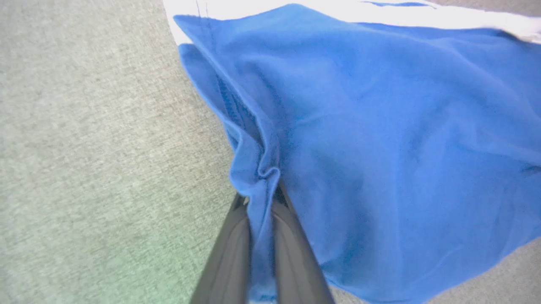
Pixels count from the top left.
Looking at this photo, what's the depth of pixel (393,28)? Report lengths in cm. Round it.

14

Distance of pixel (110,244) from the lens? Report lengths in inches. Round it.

4

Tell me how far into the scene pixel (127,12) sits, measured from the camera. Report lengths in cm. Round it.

13

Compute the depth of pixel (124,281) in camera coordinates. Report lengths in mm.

98

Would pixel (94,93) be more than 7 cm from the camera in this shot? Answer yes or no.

yes

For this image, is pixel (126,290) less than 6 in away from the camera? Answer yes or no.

yes

